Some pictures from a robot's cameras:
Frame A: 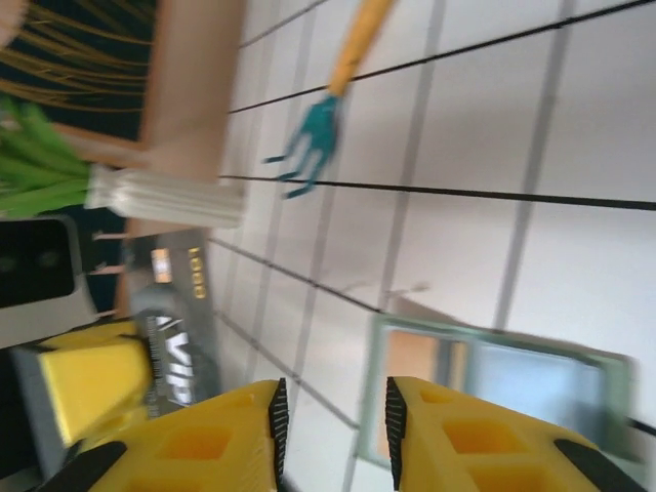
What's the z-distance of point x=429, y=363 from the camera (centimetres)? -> approximately 28.1 cm
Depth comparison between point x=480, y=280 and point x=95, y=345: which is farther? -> point x=480, y=280
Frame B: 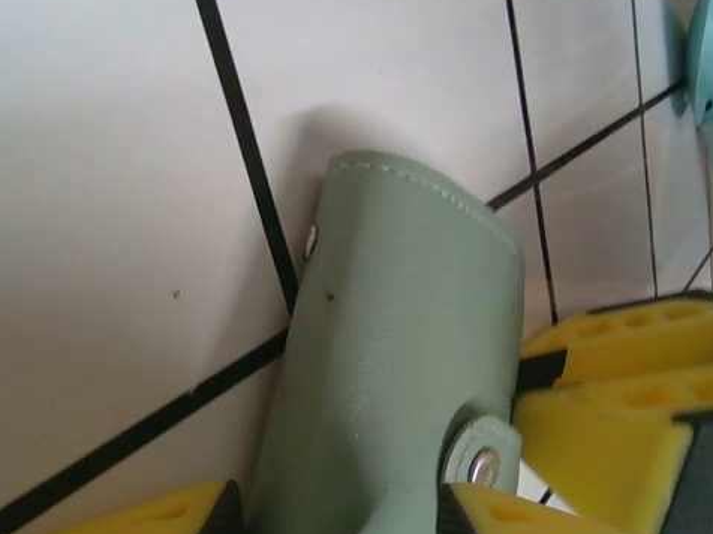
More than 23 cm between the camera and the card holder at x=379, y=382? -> no
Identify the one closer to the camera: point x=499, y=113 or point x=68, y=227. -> point x=68, y=227
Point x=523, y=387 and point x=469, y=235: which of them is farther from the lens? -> point x=523, y=387
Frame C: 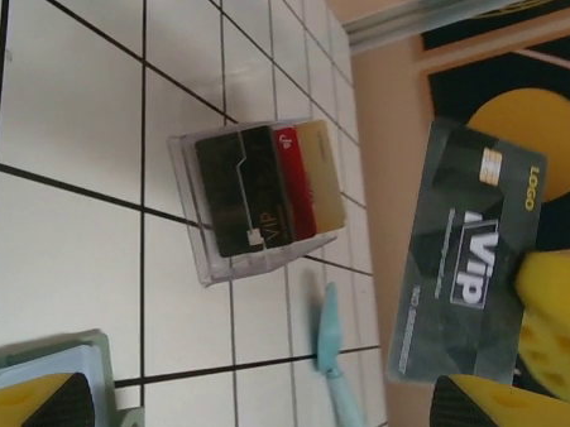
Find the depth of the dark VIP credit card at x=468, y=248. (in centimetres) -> approximately 17.0 cm
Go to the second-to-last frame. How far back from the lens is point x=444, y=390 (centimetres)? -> approximately 11.1 cm
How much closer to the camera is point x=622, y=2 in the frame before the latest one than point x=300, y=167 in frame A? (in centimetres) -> 21.3 cm
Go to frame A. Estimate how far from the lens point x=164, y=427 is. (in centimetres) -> approximately 6.8 cm
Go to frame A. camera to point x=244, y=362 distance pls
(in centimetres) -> approximately 51.3 cm
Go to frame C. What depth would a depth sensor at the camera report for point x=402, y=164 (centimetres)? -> approximately 81.6 cm
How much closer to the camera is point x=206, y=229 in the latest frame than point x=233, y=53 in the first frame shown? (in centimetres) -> 30.4 cm
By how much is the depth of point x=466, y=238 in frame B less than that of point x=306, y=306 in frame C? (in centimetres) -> 38.5 cm
